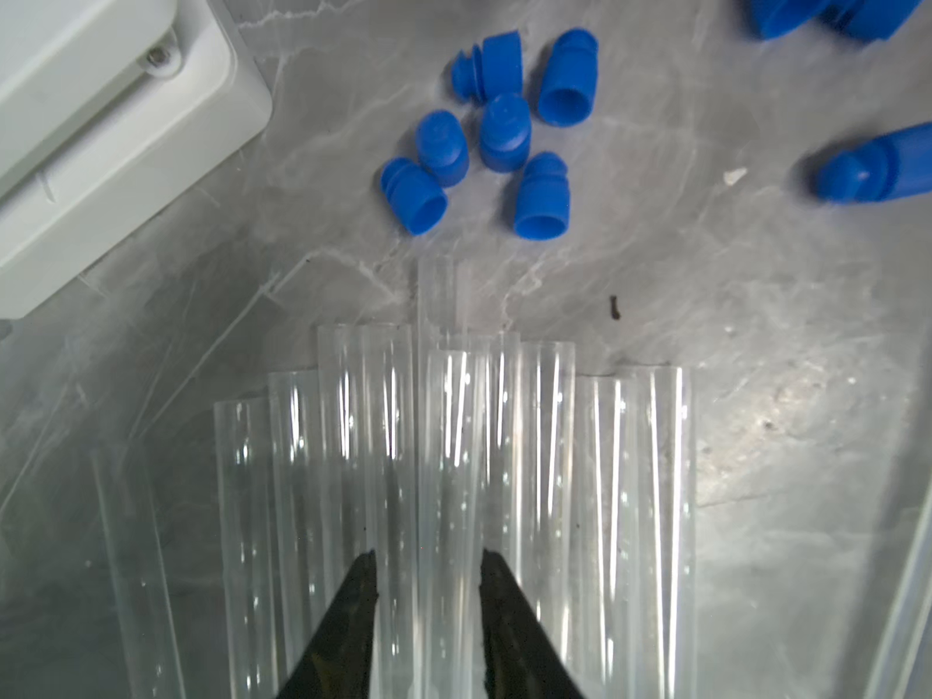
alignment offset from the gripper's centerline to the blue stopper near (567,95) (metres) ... right by 0.04; up by 0.10
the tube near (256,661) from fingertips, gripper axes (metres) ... left by 0.06; down by 0.07; forward by 0.01
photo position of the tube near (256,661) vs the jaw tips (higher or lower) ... lower
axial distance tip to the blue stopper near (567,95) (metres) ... 0.07
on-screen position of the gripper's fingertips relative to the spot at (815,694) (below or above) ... above
